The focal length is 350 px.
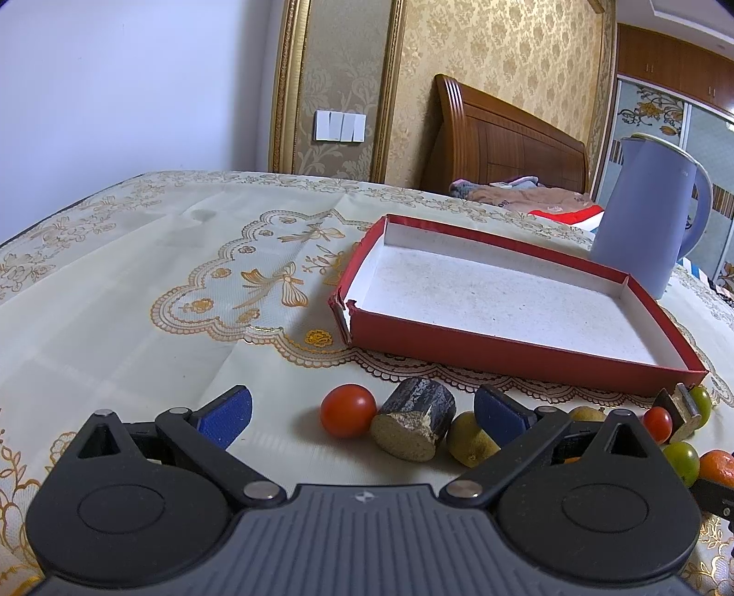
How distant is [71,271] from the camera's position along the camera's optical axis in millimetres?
251

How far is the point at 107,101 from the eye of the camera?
0.556 m

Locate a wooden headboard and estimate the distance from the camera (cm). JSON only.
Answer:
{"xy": [505, 141], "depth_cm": 137.0}

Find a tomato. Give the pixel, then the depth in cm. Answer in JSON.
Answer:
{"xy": [348, 410], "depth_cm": 15.4}

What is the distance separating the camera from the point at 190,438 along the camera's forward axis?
0.075 m

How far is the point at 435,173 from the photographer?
4.010 feet

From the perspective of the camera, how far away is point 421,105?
43.98 inches

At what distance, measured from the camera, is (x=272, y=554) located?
42mm

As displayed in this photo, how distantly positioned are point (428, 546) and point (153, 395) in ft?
0.568

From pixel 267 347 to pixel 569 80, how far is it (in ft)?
8.271

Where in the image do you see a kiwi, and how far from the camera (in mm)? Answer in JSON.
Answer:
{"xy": [468, 436], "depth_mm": 148}

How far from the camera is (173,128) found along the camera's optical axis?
71.4cm

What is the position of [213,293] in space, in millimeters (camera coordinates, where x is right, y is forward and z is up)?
(-122, 256, 4)

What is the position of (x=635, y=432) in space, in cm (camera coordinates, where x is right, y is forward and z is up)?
(7.4, 6.8, -3.7)

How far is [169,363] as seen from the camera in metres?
0.184

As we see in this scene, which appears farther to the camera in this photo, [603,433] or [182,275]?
[182,275]

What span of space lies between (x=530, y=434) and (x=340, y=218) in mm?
387

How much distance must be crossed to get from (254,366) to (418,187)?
1.229 m

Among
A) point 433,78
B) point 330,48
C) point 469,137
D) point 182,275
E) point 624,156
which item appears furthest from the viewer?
point 469,137

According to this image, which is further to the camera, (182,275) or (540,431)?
(182,275)
